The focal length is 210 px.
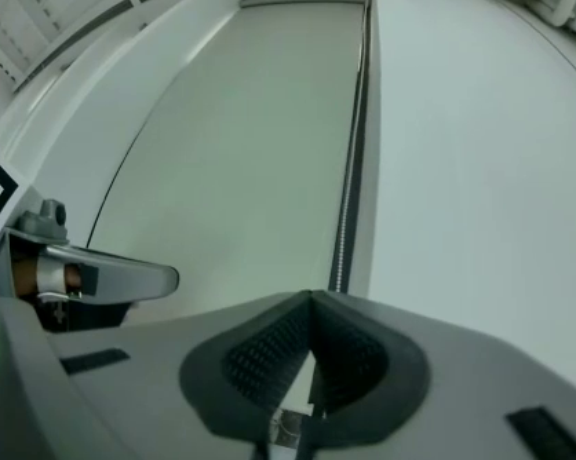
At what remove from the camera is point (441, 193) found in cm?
17.7

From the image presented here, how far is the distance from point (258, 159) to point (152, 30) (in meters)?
0.670

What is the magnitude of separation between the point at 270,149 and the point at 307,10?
89.1 cm

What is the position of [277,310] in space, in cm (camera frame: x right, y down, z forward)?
(-0.5, 3.6, 9.4)

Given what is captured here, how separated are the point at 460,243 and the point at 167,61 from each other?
1024 millimetres

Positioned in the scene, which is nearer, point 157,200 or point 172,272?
point 172,272

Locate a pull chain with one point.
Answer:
[347, 194]

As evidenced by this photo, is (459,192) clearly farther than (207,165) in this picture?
No

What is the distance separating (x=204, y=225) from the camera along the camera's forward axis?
48.7cm

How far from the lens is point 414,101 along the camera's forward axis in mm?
209

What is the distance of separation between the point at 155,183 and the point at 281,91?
1.534ft

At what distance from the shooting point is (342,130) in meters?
0.477

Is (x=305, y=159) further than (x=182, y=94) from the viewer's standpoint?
No

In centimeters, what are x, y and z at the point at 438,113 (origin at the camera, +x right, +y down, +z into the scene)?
(19.7, -14.6, 20.0)

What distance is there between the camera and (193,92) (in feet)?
2.031

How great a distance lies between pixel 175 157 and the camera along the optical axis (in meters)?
0.556

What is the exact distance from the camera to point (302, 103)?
520 mm

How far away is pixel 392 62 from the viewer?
0.233 meters
